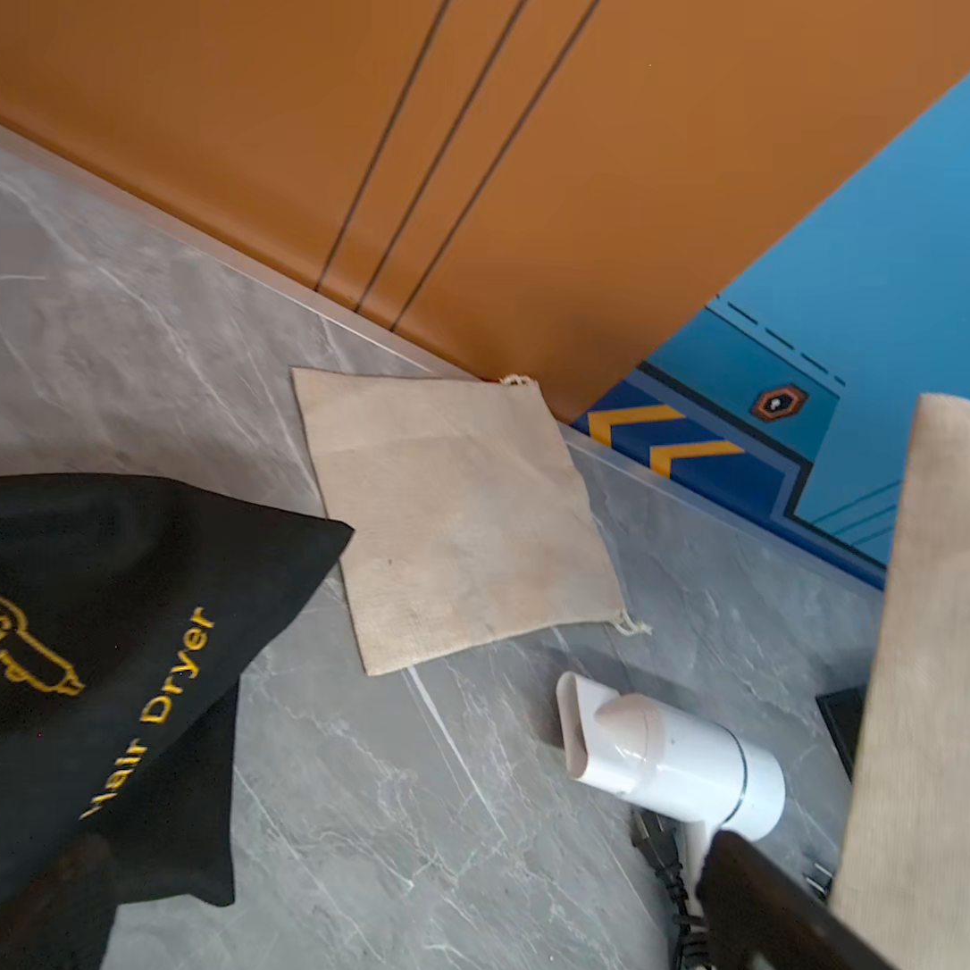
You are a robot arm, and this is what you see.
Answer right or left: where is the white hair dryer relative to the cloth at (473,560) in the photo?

right

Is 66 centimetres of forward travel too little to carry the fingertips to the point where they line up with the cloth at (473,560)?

no

